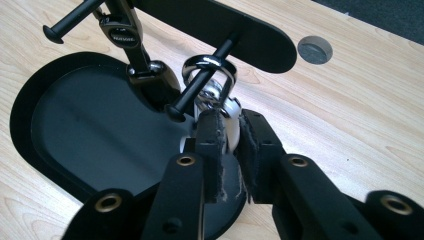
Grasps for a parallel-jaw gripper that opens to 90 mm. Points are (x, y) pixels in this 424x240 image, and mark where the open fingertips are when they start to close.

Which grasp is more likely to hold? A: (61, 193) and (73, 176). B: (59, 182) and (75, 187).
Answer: A

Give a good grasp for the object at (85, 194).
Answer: [[56, 195], [72, 172]]

